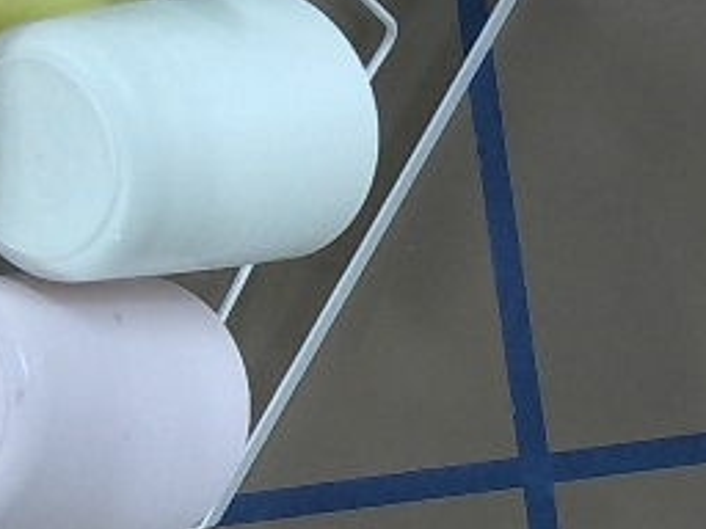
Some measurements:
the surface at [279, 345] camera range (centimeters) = 44.4
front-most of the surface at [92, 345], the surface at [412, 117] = surface at [92, 345]
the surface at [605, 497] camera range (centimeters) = 41.3
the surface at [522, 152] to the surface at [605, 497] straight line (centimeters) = 11.8
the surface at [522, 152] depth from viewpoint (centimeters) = 43.0
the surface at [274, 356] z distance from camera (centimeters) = 44.4
